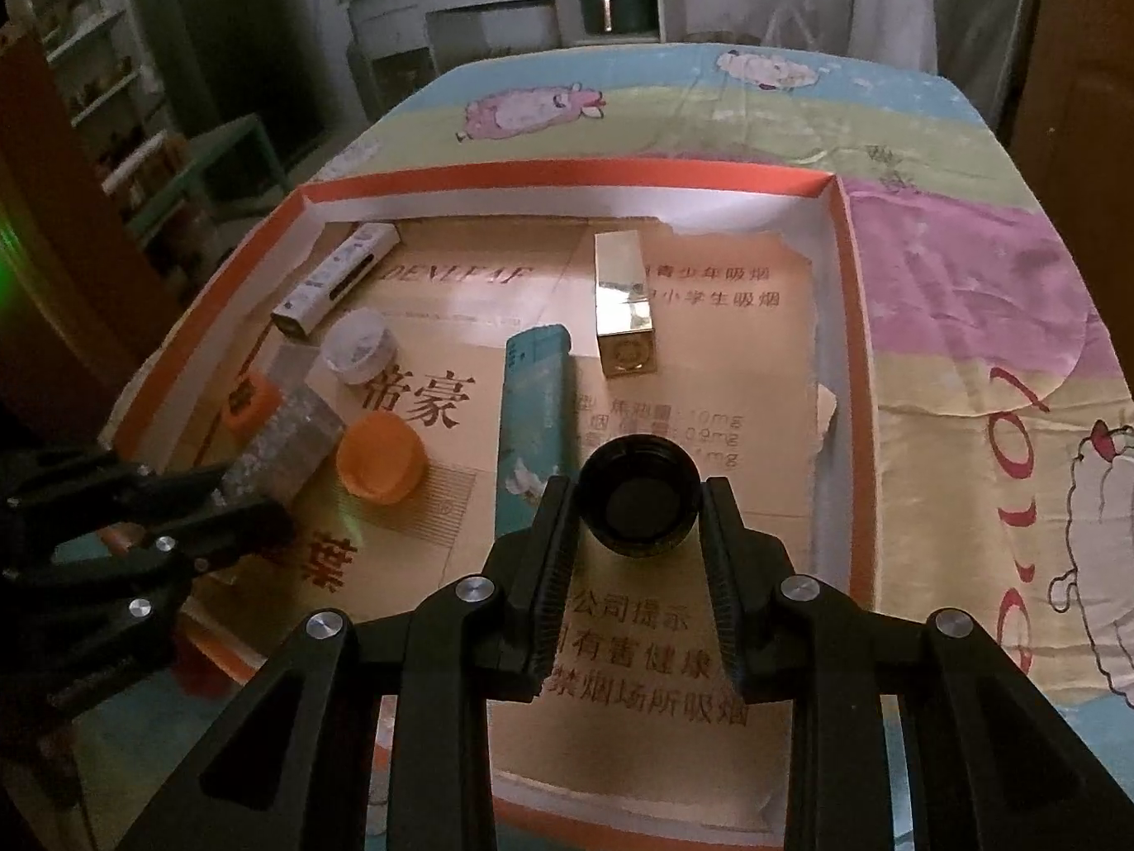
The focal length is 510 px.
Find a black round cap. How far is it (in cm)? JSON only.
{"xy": [640, 488], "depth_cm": 12.6}
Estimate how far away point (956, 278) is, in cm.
19.9
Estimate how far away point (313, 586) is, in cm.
13.1
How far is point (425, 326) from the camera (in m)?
0.198
